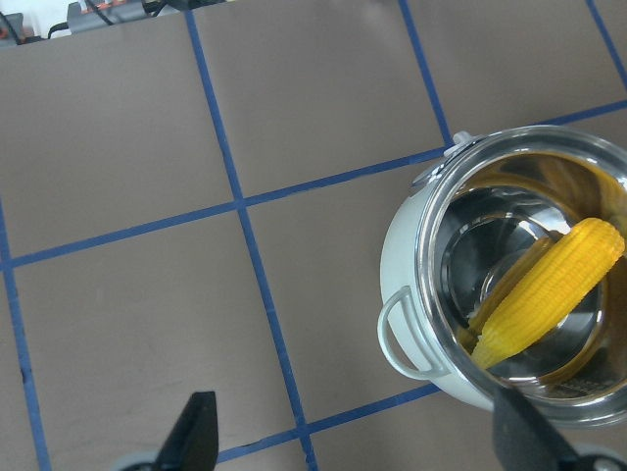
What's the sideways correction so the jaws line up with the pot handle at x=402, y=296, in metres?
About 0.055 m to the right, I think.

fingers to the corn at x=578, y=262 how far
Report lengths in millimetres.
Something like 325 mm.

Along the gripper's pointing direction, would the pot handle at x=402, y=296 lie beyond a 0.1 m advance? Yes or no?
Yes.

